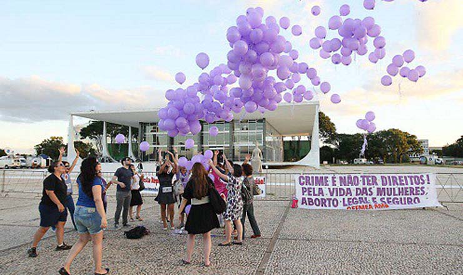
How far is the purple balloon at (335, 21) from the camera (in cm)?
641.8
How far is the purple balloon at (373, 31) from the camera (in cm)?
627.3
